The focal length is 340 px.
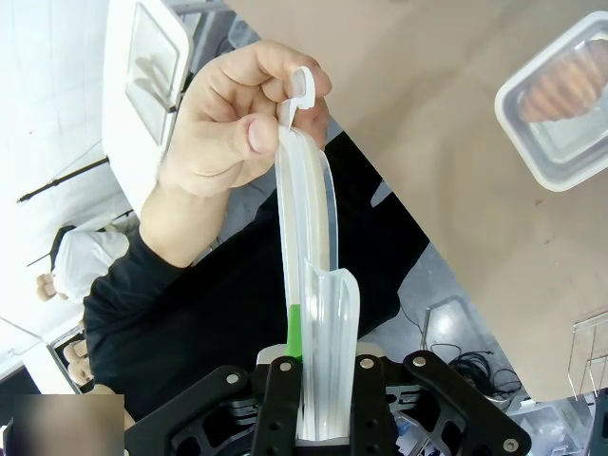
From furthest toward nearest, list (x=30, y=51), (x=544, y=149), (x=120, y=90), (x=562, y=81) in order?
1. (x=30, y=51)
2. (x=120, y=90)
3. (x=544, y=149)
4. (x=562, y=81)

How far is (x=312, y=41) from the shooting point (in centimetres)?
50.2

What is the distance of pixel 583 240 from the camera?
1.137ft

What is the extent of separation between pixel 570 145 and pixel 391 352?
83.73 inches

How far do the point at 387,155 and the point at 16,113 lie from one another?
218.2 centimetres

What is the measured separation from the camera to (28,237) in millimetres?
2352

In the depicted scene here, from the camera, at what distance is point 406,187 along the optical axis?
51.6 cm

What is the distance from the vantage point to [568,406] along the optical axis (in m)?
1.329

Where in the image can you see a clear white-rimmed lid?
(309, 286)

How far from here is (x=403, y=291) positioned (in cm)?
186.6

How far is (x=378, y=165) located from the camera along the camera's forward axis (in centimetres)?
53.4

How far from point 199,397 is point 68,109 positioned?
2.412 meters

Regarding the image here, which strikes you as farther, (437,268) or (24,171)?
(24,171)

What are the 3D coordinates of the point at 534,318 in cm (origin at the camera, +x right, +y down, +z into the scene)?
(36.2, 14.2, 44.5)

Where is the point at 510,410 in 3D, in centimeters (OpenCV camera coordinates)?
(120.3, 106.6, 155.5)

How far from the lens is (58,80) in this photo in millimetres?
1548

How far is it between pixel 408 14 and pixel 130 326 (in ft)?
2.029
